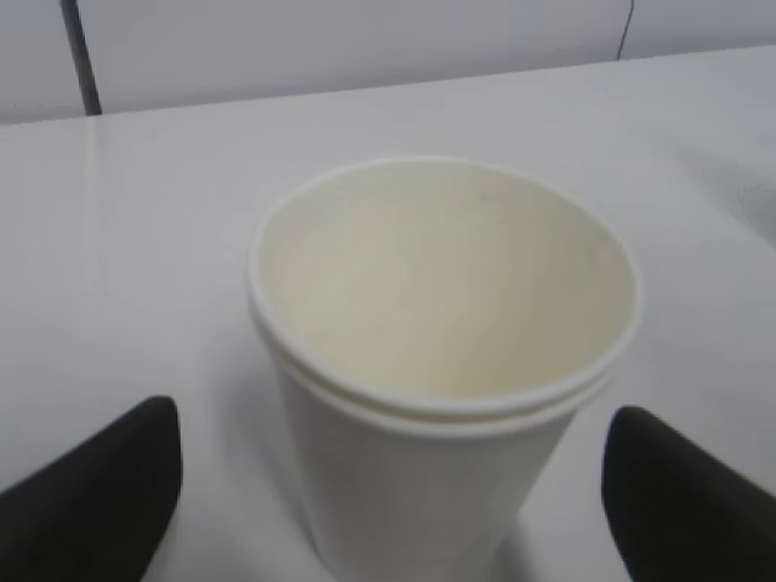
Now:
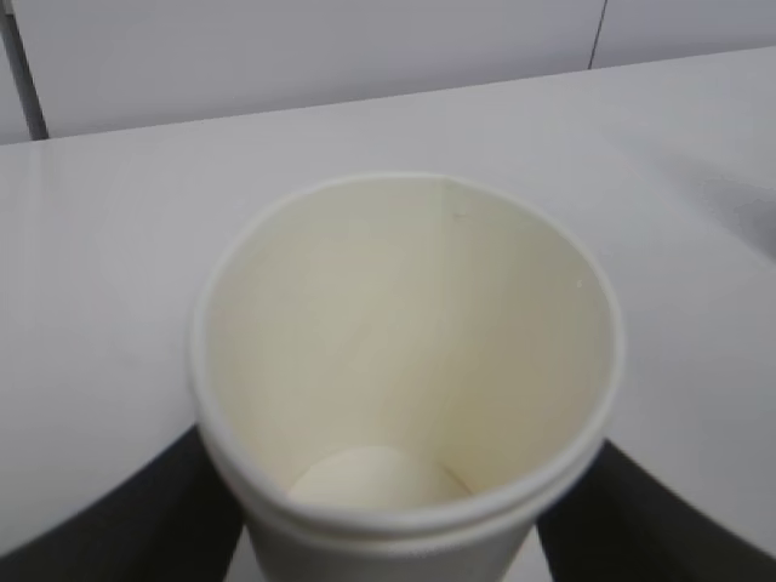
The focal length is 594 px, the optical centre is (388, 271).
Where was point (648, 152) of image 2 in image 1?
[661, 141]
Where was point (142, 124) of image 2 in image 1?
[186, 102]
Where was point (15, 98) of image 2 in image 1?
[72, 75]
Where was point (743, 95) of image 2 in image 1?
[760, 89]
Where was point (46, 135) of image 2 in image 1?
[99, 110]
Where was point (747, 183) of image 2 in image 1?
[754, 173]
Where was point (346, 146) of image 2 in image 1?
[374, 127]
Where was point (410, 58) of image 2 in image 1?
[437, 46]
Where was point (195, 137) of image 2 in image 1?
[235, 116]
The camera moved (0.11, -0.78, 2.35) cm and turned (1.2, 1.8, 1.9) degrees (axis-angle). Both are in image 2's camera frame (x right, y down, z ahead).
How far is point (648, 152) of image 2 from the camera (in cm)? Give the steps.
Same point in image 1: (661, 141)
Lens distortion: small
With the camera's turn undone = (661, 141) rotated by (-1.2, -1.8, -1.9) degrees = (633, 147)
Disparity in x = 633 - 648 = -15 px
Pixels from centre = 633 - 388 = 245 px
Depth = (focal length × move right - pixels from centre × move ahead) / disparity = (594 × 0.11 - 245 × 2.35) / (-15) = (65.34 - 575.75) / (-15) = -510.41 / (-15) = 34.0 cm
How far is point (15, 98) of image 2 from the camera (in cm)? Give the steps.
Same point in image 1: (72, 75)
Lens distortion: small
With the camera's turn undone = (72, 75) rotated by (-1.2, -1.8, -1.9) degrees = (44, 96)
Disparity in x = 44 - 15 = 29 px
Pixels from centre = 44 - 388 = -344 px
Depth = (focal length × move right - pixels from centre × move ahead) / disparity = (594 × 0.11 - (-344) × 2.35) / 29 = (65.34 - (-808.4)) / 29 = 873.74 / 29 = 30.1 cm
